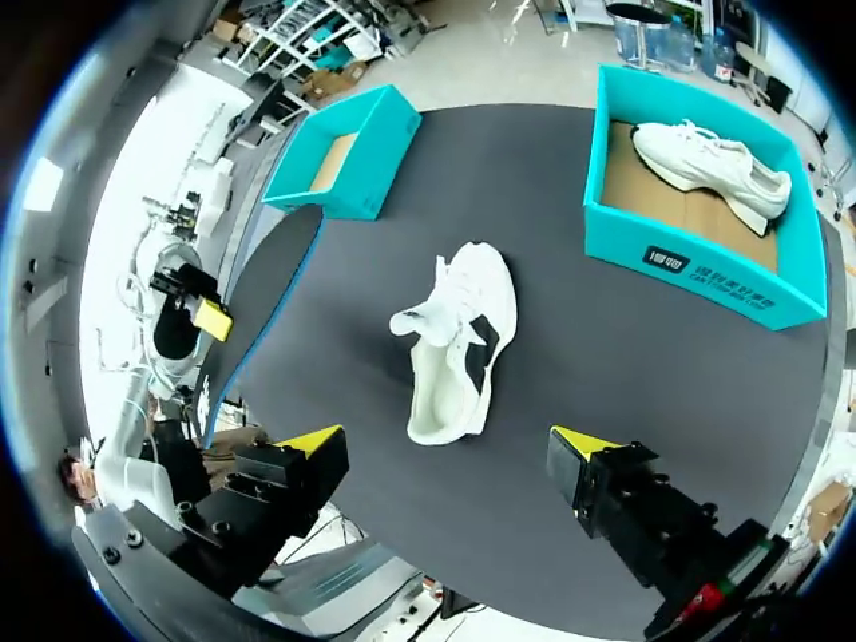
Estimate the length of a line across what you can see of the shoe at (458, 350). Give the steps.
Real size ≈ 25.0 cm
Edges: (444, 261), (472, 434)
Size in pixels = √((472 − 444)² + (434 − 261)²) = 175 px
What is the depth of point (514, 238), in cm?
42.0
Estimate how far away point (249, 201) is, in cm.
102.4
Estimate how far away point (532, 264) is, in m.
0.403
